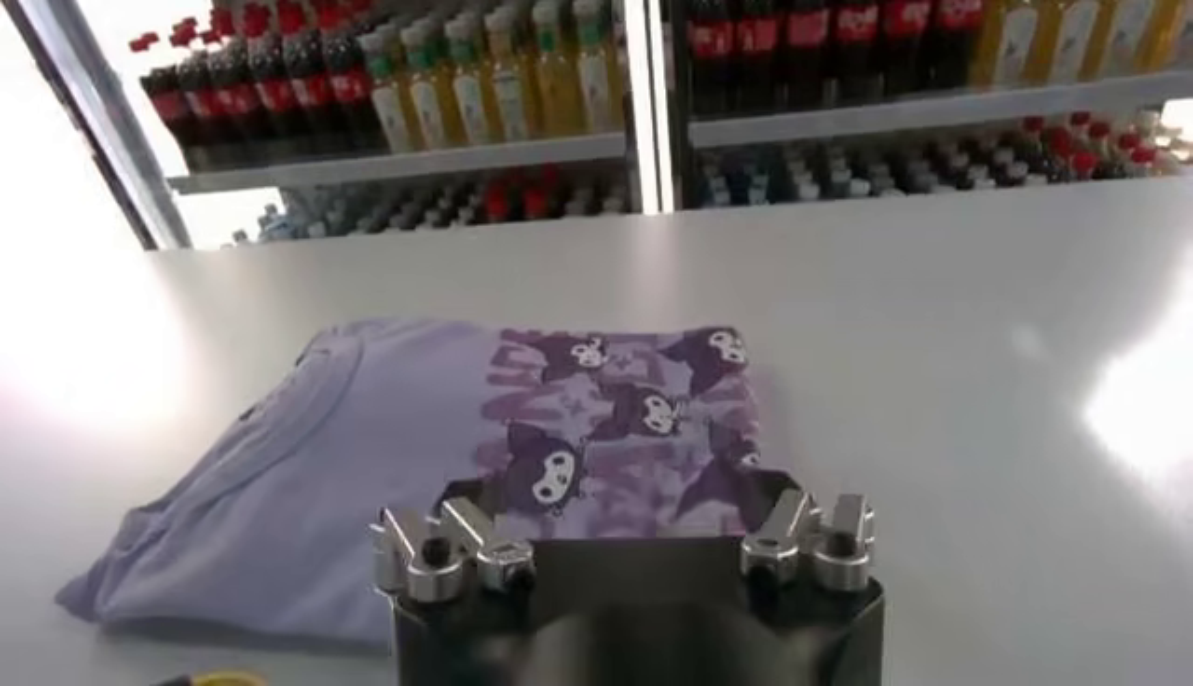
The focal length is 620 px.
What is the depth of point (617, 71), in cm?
98.0
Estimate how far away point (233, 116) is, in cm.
109.1
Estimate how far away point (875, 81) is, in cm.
94.1
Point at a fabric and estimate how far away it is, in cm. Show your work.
Position in the image: (589, 429)
Endpoints: (91, 567), (747, 365)
Size in pixels = √((747 − 91)² + (567 − 365)²) = 686 px
Physical size ≈ 32.4 cm
Distance from the camera = focal length × physical size ÷ size in pixels = 620 × 32.4 ÷ 686 = 29.3 cm
